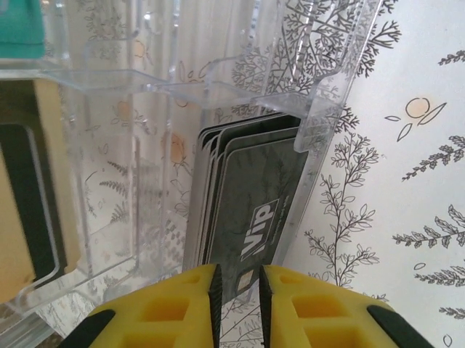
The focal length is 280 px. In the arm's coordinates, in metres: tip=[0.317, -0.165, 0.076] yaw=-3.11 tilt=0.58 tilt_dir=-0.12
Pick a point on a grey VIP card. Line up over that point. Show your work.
Grey VIP card: at (254, 196)
Spot straight below the gripper: (302, 209)
Error right in the picture ≈ -0.007 m
Error up in the picture ≈ 0.019 m
Picture right, in the arm's axes = (cos(yaw), sin(yaw)) = (cos(-3.11), sin(-3.11)) = (-1.000, -0.032)
Picture up, in the arm's axes = (-sin(yaw), cos(yaw)) = (0.032, -1.000)
Move = error right · picture right + error up · picture up = -0.007 · (-1.000, -0.032) + 0.019 · (0.032, -1.000) = (0.008, -0.019) m
New position = tip + move = (0.317, -0.165) + (0.008, -0.019) = (0.325, -0.184) m
Distance to move = √(0.008² + (-0.019)²) = 0.021 m
Lined up to begin with (within 0.02 m)? 0.021 ≥ 0.02, so no
